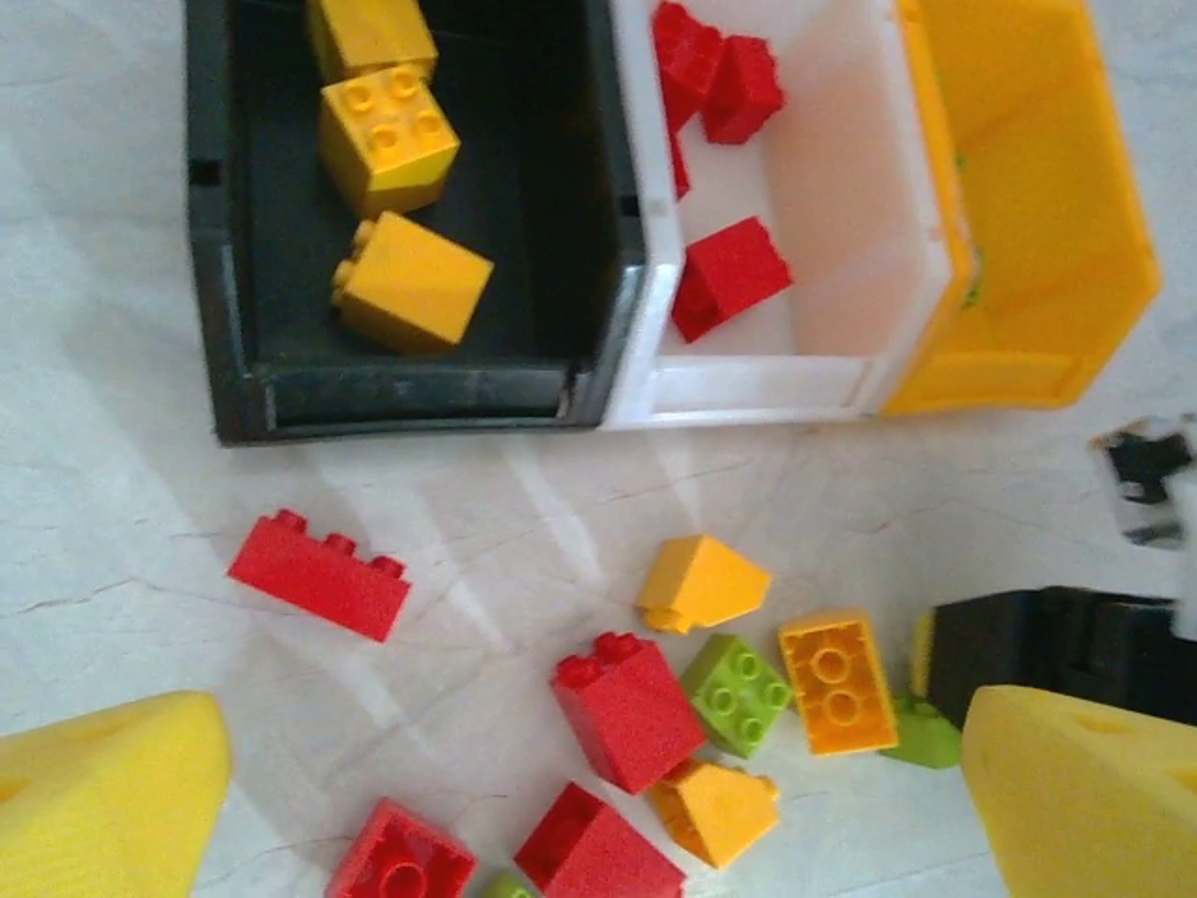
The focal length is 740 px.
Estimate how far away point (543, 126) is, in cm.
26.2
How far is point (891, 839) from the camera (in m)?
0.300
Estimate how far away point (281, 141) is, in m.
0.258
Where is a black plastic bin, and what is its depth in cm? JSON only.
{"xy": [543, 201], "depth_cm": 26.5}
